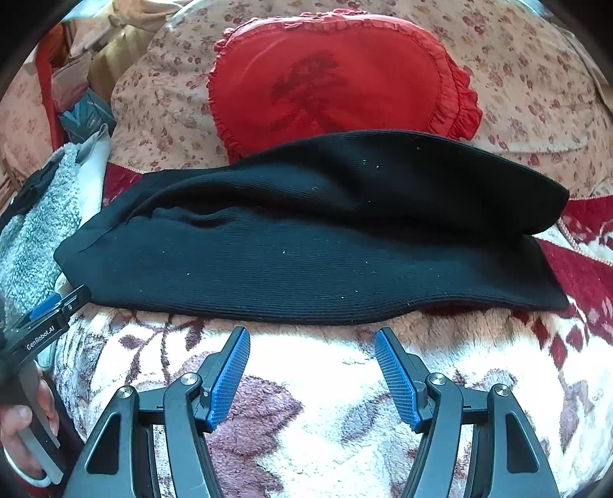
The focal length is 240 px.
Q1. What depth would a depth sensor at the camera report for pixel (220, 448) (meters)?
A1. 0.109 meters.

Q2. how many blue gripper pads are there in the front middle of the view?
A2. there are two blue pads, one on each jaw.

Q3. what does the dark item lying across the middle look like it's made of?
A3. ribbed or knit fabric

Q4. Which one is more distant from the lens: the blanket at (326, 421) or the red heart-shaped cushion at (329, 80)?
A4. The red heart-shaped cushion.

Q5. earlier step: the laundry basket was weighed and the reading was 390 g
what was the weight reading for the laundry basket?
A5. 390 g

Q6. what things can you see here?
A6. there's a folded black garment, a red cushion with a ruffled edge, floral bedding, a fuzzy light blue-grey cloth, and a hand holding a gripper tool.

